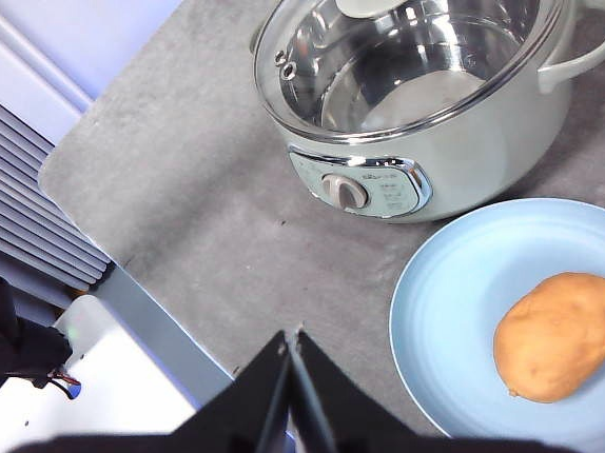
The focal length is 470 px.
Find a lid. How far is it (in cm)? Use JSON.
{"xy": [339, 78], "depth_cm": 46.8}
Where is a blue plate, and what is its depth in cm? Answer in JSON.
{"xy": [489, 257], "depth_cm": 38.3}
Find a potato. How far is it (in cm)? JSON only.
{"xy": [560, 332], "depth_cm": 29.0}
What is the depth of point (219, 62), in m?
0.678
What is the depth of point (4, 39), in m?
1.129
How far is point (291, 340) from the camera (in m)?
0.122
